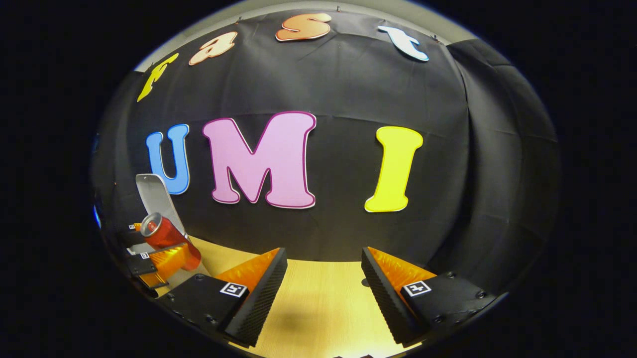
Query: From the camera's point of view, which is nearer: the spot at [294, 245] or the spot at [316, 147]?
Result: Pretty sure it's the spot at [316, 147].
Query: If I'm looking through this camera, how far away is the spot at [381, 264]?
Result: It's about 0.103m away.
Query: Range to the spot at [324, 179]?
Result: 0.441m, roughly.
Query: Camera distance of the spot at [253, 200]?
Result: The depth is 0.468m.
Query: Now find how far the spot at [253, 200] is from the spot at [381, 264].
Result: Best guess: 0.448m.
